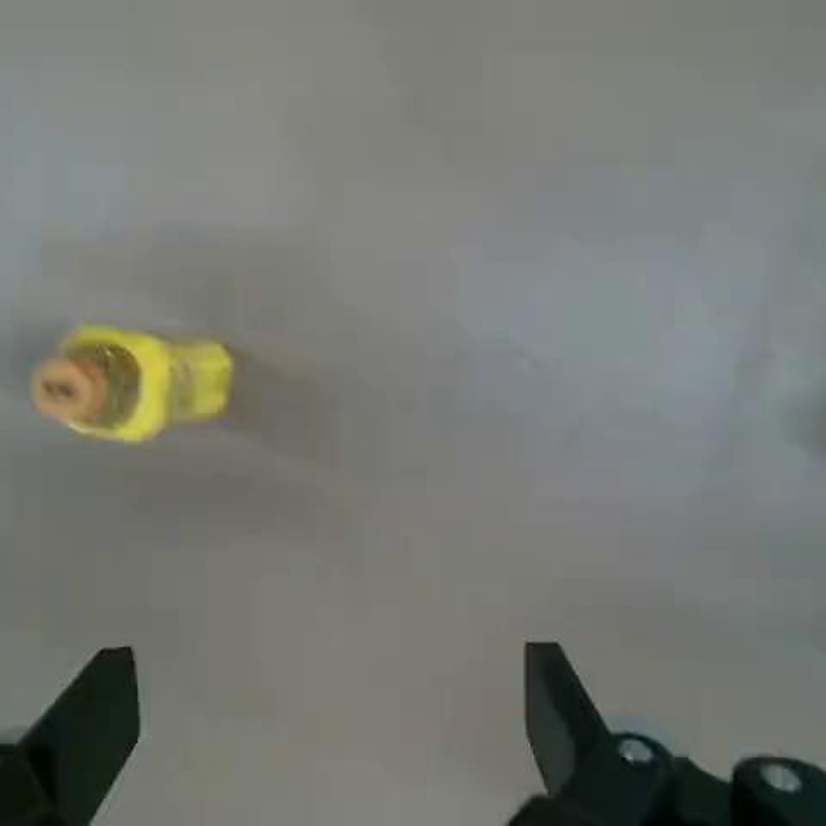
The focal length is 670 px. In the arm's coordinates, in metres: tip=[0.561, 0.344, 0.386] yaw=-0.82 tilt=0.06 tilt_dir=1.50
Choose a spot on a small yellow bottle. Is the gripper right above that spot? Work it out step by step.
Small yellow bottle: pixel (114, 382)
Where the gripper would land: (383, 449)
Error right in the picture ≈ -0.130 m
Error up in the picture ≈ 0.058 m
Picture right, in the arm's axes = (cos(yaw), sin(yaw)) = (cos(-0.82), sin(-0.82)) = (0.682, -0.731)
Picture up, in the arm's axes = (-sin(yaw), cos(yaw)) = (0.731, 0.682)
Move = error right * picture right + error up * picture up = -0.130 * (0.682, -0.731) + 0.058 * (0.731, 0.682) = (-0.046, 0.135) m
Target = tip + move = (0.561, 0.344) + (-0.046, 0.135) = (0.515, 0.479) m
Distance to move = sqrt((-0.046)^2 + 0.135^2) = 0.143 m
Lined up (within 0.02 m)? 0.143 >= 0.02, so no
